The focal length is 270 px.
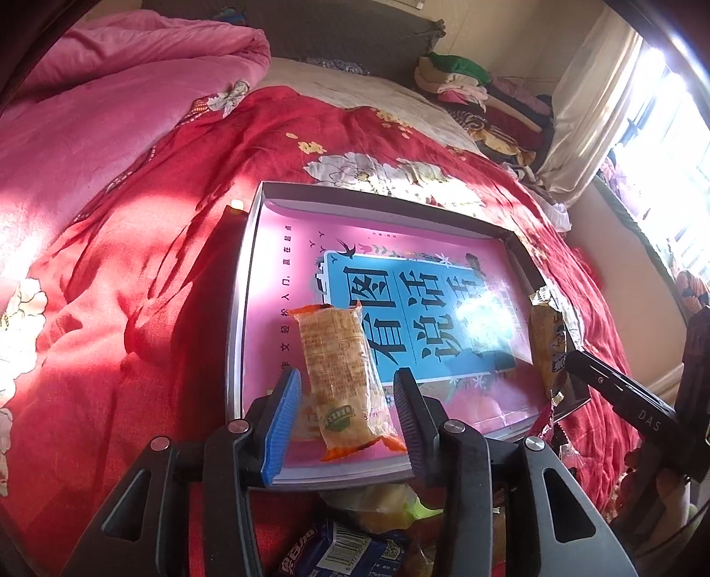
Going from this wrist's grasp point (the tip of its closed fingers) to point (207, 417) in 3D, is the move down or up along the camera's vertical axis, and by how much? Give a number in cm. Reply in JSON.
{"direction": "down", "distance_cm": 2.8}

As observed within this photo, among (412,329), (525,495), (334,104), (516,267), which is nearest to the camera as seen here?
(525,495)

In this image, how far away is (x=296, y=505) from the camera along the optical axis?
0.118 meters

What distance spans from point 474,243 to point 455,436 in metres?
0.276

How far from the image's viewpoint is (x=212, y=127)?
1.001 feet

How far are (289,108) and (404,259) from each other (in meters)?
0.377

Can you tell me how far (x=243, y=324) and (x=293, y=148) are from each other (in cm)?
25.4

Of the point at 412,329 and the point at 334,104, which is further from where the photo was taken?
the point at 334,104

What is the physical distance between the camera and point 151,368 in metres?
0.133

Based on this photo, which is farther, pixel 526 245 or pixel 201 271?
pixel 526 245

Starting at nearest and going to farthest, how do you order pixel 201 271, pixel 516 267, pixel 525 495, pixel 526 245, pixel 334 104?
pixel 525 495 → pixel 201 271 → pixel 516 267 → pixel 526 245 → pixel 334 104

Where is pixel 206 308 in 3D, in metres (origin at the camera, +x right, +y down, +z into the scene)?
(-0.094, 0.003, 0.162)

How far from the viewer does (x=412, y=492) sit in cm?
10.9

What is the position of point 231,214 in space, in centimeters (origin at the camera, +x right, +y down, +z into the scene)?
(-10.1, -7.7, 21.1)

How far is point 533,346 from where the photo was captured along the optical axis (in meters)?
0.211

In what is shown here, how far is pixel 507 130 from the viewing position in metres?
1.249

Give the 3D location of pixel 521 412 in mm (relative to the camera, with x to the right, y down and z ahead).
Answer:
(146, 92, 186)

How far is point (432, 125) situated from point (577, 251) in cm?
123.0

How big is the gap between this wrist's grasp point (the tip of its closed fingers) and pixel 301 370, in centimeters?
4.5

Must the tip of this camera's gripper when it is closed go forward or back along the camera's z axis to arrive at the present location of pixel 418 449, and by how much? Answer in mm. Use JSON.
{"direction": "back", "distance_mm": 56}

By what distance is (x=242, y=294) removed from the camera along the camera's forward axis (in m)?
0.166

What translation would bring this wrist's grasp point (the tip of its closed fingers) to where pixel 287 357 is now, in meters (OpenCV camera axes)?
(-0.038, -0.001, 0.035)

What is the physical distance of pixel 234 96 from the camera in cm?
37.5

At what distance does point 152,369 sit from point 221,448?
108mm

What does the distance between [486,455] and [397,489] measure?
0.243 feet

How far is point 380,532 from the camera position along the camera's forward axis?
4.18 inches

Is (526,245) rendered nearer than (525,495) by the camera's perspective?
No
